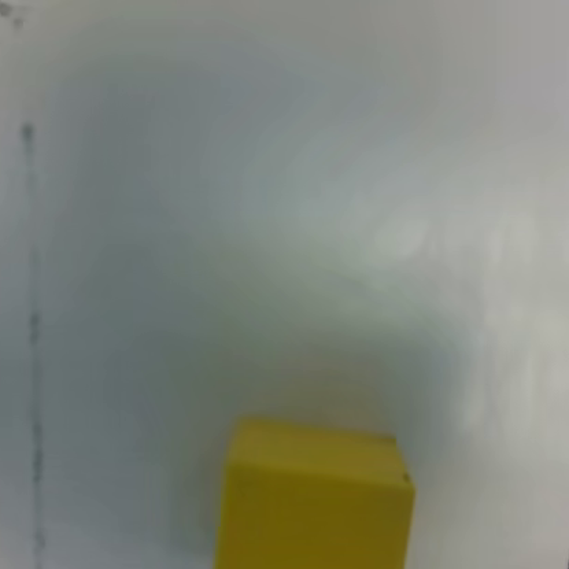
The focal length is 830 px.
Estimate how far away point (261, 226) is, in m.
0.215
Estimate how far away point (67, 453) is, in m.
0.230
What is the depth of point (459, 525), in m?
0.223
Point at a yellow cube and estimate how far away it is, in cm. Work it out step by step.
Pixel: (310, 540)
Endpoints: (220, 523), (407, 551)
Size in pixels = √((407 − 220)² + (551 − 523)²) = 189 px
Real size ≈ 4.3 cm
Distance from the camera = focal length × real size ÷ size in pixels = 830 × 4.3 ÷ 189 = 18.9 cm
